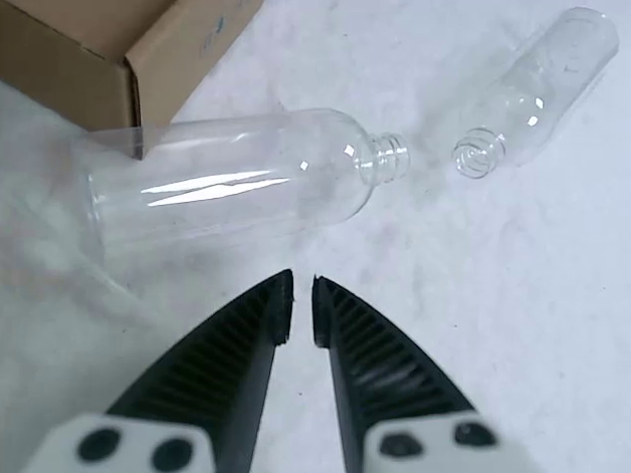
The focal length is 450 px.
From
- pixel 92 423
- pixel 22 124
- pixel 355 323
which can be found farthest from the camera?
pixel 22 124

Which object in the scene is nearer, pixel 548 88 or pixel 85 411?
pixel 85 411

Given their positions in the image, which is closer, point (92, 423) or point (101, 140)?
point (92, 423)

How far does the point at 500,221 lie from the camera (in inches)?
8.69

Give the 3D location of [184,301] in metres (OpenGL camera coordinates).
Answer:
(-0.046, -0.023, -0.161)

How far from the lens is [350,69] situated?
0.727 feet

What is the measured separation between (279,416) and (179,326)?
0.154 ft

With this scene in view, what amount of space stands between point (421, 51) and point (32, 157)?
7.45 inches

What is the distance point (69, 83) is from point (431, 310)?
155 mm

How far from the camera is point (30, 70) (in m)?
0.144

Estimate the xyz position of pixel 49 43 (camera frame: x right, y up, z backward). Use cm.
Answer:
(-7.3, 5.3, -12.6)

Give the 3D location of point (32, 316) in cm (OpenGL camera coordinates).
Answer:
(-8.9, -2.5, -14.5)

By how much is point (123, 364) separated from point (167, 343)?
0.048 ft

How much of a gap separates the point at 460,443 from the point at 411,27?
228mm

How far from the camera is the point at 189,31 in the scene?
0.150m

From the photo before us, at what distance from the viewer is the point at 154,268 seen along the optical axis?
161 millimetres

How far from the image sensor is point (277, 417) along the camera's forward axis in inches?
6.23

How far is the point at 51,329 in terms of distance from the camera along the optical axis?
14.5cm

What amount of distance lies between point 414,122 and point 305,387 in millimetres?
137

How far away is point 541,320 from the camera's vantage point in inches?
8.21

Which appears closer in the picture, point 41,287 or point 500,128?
point 41,287

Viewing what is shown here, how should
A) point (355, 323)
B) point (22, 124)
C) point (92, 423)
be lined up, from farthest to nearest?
point (22, 124) → point (355, 323) → point (92, 423)

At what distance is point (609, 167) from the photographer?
0.859ft
